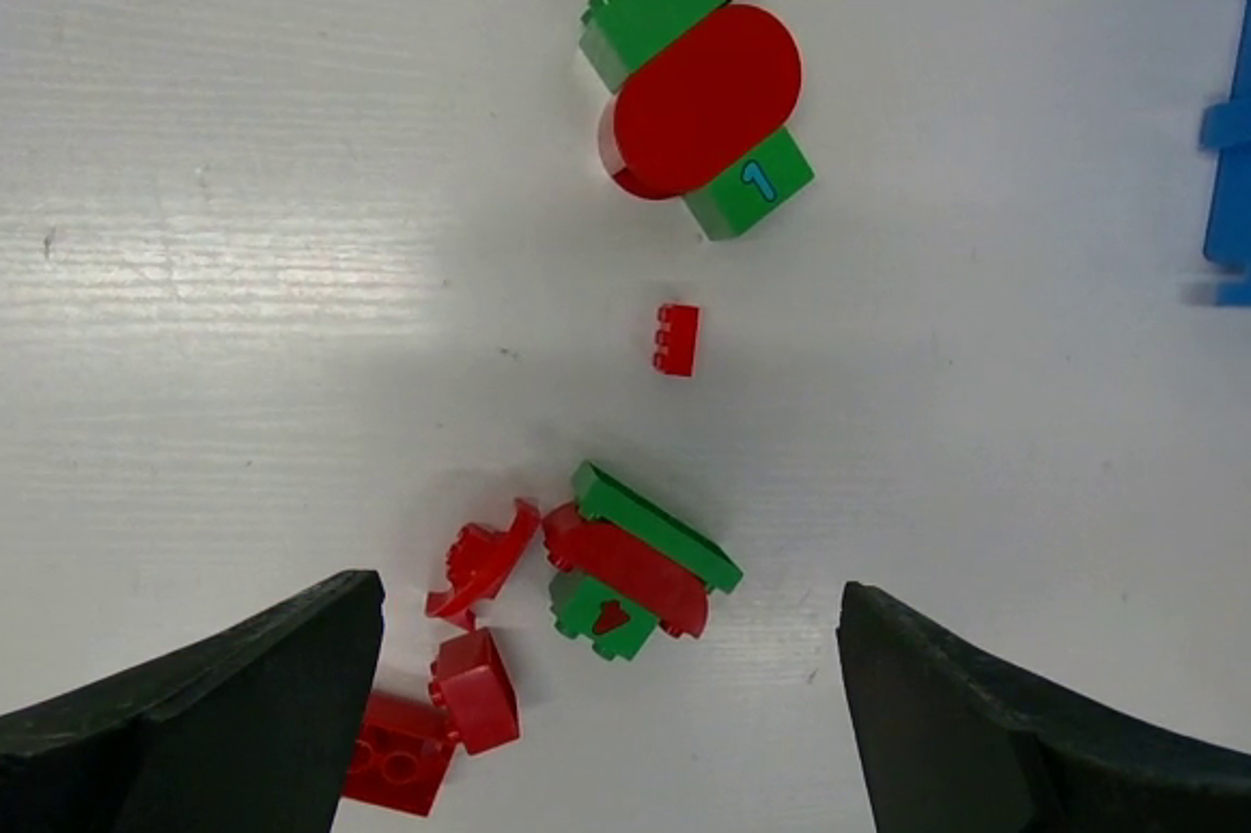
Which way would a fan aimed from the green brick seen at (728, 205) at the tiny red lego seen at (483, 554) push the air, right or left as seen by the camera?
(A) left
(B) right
A
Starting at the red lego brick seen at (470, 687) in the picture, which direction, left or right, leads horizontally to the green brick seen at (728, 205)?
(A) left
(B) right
B
